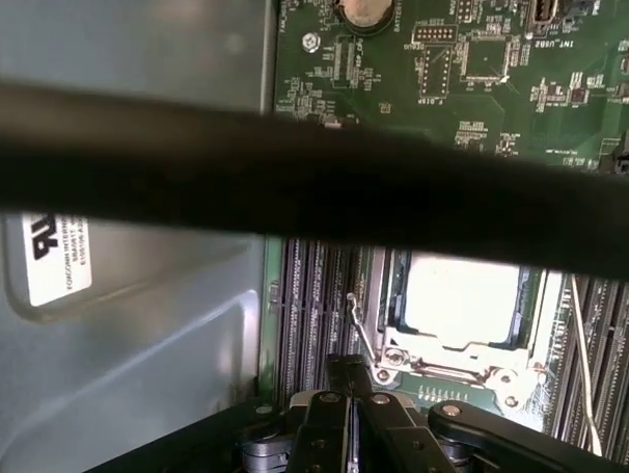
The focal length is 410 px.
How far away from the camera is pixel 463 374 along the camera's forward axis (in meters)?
0.176

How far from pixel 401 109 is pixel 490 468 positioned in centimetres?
13.3

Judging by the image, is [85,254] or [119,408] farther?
[119,408]

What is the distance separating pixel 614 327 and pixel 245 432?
147 millimetres

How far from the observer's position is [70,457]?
4.18 inches

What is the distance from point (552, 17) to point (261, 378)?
19.7 cm

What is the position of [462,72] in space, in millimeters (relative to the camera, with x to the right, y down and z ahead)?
(59, -65, 164)

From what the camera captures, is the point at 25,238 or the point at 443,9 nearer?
the point at 25,238

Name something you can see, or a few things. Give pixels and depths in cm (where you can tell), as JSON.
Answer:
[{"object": "cpu cover", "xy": [454, 355], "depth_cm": 17.3}, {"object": "black bar", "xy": [294, 178]}]

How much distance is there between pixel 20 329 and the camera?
8.5 cm

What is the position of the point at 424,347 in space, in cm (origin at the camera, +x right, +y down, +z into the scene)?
(4.7, 4.8, 17.6)

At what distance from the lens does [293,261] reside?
0.636ft

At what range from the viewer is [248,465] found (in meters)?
0.101

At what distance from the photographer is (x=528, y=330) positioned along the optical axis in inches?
6.56

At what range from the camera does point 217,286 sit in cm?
16.6

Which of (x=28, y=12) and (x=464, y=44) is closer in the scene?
(x=28, y=12)

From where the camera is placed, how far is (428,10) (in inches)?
6.48

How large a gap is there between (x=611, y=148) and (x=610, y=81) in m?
0.024
